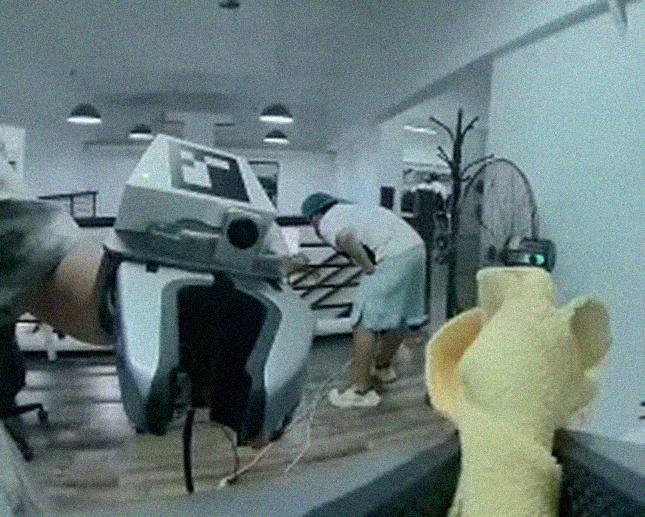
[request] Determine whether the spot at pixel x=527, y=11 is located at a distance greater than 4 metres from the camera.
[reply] No.
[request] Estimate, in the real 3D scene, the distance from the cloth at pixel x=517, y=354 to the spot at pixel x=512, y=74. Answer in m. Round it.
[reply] 2.4
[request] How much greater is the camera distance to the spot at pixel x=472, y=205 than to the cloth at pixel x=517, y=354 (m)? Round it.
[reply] 2.2
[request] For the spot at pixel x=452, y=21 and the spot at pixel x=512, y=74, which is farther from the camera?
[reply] spot at pixel x=452, y=21
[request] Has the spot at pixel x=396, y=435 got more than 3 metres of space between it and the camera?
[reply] No.
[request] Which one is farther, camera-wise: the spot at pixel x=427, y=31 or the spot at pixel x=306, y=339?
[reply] spot at pixel x=427, y=31
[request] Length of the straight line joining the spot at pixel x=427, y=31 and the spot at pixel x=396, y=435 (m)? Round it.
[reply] 3.4
